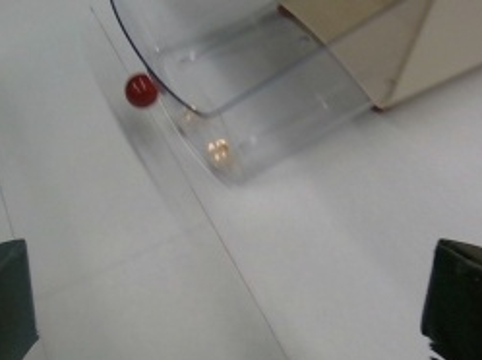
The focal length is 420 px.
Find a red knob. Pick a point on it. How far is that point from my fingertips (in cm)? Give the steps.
Where the fingertips would meet: at (222, 256), depth ≈ 11.2 cm
Red knob: at (140, 90), depth ≈ 20.8 cm
Ahead = object depth - fingertip depth = 20.8 - 11.2 = 9.6 cm
Right of the fingertips ≈ -3.3 cm
Down from the fingertips ≈ -7.7 cm
Straight-line distance = sqrt(ahead^2 + right^2 + down^2) = sqrt(9.6^2 + (-3.3)^2 + (-7.7)^2) = 12.7 cm
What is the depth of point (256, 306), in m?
0.18
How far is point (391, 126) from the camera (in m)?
0.22
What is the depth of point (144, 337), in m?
0.18
